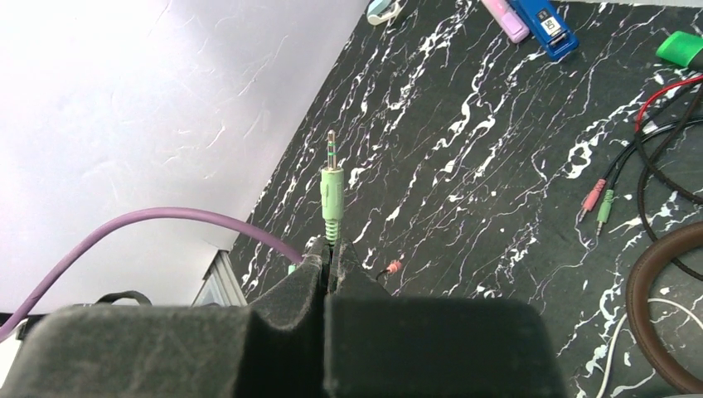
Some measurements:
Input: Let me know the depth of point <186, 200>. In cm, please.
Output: 79.9
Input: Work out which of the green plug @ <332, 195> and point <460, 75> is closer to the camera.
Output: green plug @ <332, 195>
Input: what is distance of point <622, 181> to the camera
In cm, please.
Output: 35.5
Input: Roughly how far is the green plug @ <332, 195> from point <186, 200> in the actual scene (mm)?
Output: 754
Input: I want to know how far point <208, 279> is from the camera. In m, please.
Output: 0.921
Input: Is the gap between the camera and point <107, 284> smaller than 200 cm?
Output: yes
